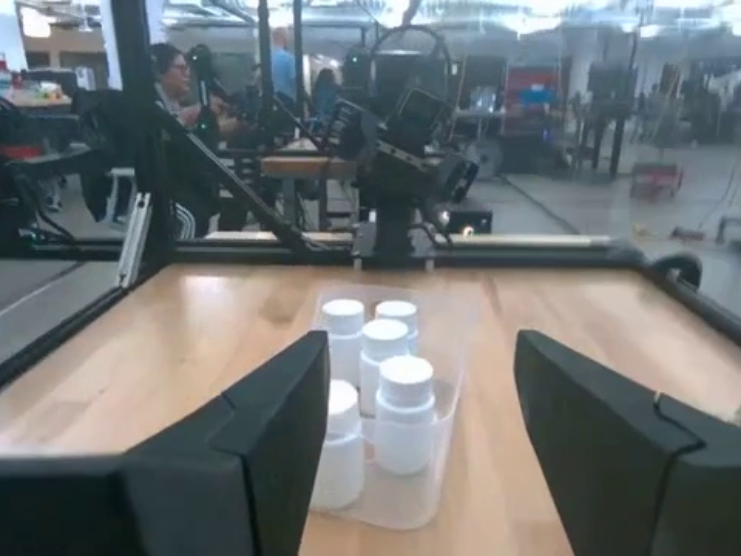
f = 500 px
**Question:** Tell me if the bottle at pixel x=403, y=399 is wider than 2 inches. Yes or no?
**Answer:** no

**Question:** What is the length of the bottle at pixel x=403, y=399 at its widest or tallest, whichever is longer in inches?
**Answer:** 3.1 inches

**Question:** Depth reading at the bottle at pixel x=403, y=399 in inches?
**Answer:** 12.6 inches

